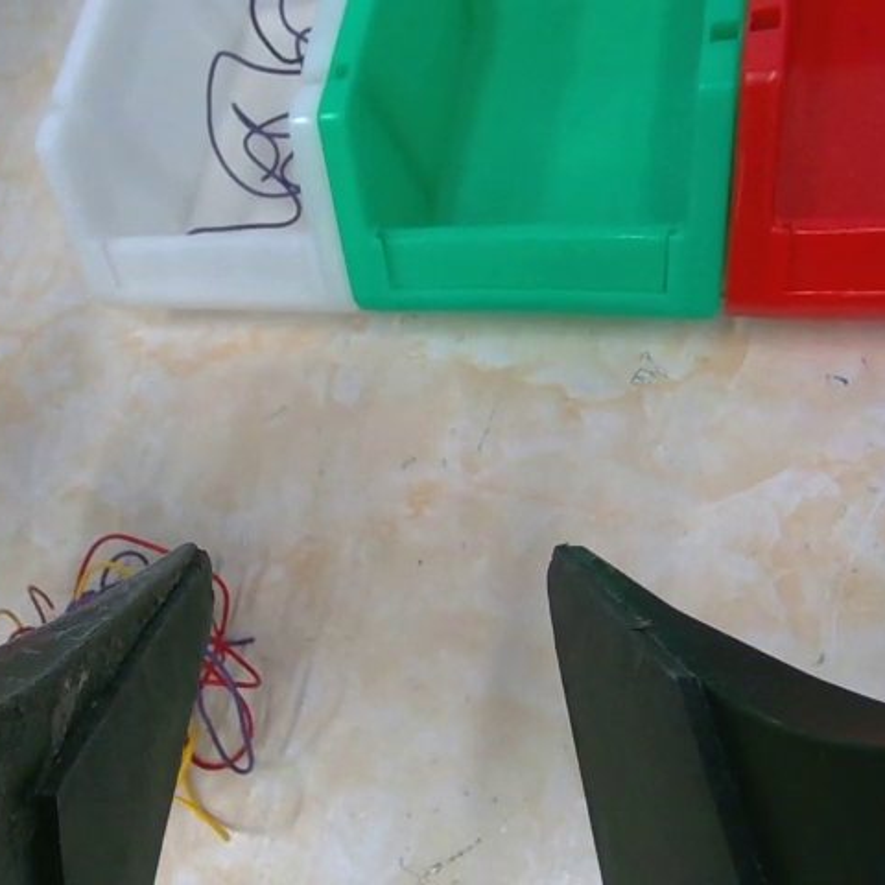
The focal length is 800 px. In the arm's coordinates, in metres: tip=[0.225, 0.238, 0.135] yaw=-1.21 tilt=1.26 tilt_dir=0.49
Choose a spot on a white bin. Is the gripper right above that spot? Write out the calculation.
White bin: at (146, 188)
Where the gripper would land: (531, 640)
Offset right in the image ≈ -0.144 m
Offset up in the image ≈ 0.188 m
Image right, in the arm's axes = (cos(yaw), sin(yaw)) = (cos(-1.21), sin(-1.21)) = (0.353, -0.936)
Image up, in the arm's axes = (-sin(yaw), cos(yaw)) = (0.936, 0.353)
Move = offset right * image right + offset up * image up = -0.144 * (0.353, -0.936) + 0.188 * (0.936, 0.353) = (0.125, 0.201) m
New position = tip + move = (0.225, 0.238) + (0.125, 0.201) = (0.350, 0.439) m
Length of the move = sqrt(0.125^2 + 0.201^2) = 0.237 m
Lined up (within 0.02 m)? 0.237 >= 0.02, so no
